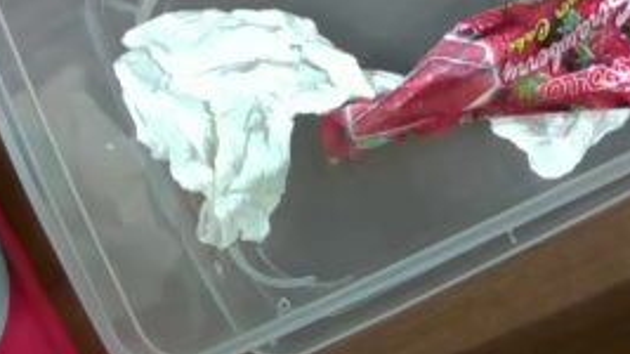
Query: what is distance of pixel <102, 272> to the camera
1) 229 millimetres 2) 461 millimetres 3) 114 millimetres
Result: 1) 229 millimetres
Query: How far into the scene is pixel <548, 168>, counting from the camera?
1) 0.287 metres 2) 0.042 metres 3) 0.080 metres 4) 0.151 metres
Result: 1) 0.287 metres
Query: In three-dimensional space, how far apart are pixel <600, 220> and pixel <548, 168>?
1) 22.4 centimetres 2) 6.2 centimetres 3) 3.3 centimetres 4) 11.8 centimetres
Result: 3) 3.3 centimetres
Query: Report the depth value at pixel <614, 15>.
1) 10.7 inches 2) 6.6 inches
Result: 1) 10.7 inches
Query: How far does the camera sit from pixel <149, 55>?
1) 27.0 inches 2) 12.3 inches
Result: 2) 12.3 inches
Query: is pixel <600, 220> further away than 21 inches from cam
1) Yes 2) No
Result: 2) No
